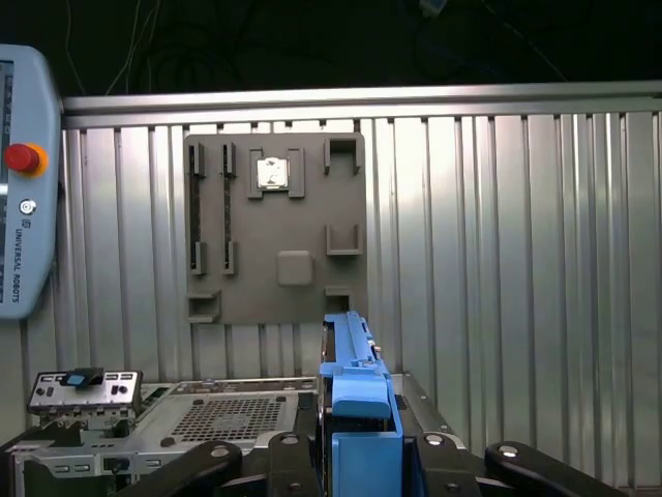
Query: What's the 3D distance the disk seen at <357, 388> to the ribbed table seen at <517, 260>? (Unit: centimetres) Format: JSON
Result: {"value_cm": 41.6}
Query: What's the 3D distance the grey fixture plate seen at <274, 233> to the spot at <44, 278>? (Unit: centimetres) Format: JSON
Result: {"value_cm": 25.6}
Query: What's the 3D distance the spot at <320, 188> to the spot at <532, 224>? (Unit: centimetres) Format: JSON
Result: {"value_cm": 25.6}
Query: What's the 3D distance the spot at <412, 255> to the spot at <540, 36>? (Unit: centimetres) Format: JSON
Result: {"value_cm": 124.6}
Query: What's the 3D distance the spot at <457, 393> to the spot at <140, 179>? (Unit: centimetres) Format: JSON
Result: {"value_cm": 45.2}
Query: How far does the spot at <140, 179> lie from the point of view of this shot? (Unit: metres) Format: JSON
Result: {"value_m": 0.475}
